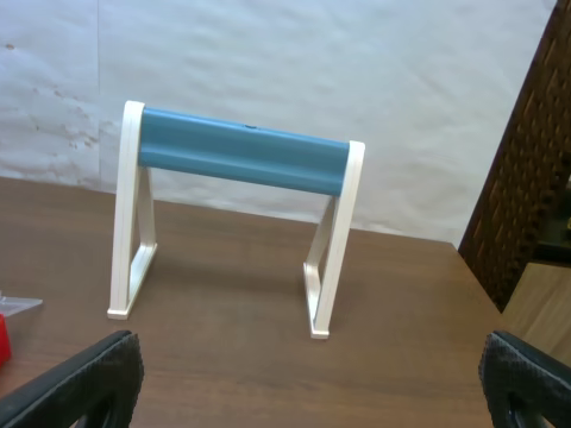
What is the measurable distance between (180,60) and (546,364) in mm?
749

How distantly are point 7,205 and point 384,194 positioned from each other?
724 mm

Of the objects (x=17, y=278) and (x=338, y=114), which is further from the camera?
(x=338, y=114)

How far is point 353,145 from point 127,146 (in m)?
0.279

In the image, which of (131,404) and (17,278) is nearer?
(131,404)

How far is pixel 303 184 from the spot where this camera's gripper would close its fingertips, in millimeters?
421

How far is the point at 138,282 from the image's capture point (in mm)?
592

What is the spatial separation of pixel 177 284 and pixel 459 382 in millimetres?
448

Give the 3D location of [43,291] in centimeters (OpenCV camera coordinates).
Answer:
(-33.7, 10.9, 56.4)

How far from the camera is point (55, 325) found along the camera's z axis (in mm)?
520

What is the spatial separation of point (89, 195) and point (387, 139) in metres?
0.607

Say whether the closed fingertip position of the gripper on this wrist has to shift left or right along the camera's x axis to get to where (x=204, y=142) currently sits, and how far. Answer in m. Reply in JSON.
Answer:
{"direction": "left", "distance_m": 0.107}

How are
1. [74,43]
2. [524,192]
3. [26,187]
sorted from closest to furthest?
[74,43] → [26,187] → [524,192]

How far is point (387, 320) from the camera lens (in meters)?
0.635

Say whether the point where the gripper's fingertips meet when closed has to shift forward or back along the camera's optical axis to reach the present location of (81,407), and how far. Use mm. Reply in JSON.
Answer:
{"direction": "back", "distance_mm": 24}

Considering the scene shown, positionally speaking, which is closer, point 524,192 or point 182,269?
point 182,269

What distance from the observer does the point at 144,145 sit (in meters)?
0.488

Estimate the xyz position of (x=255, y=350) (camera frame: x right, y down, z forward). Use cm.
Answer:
(-4.1, 18.7, 53.8)

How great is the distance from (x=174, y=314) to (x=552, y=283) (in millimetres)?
1106

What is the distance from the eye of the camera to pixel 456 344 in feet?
2.008

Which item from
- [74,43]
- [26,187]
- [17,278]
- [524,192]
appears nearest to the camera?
[17,278]

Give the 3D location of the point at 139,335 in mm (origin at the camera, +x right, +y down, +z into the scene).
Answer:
(-192, 162, 527)

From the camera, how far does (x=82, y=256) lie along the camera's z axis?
2.109 feet

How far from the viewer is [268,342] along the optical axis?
554 mm

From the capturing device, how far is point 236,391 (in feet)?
1.572

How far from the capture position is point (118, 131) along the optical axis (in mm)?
766

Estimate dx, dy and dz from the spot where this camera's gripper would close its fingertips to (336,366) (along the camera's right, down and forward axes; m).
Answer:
(0.064, 0.181, 0.436)
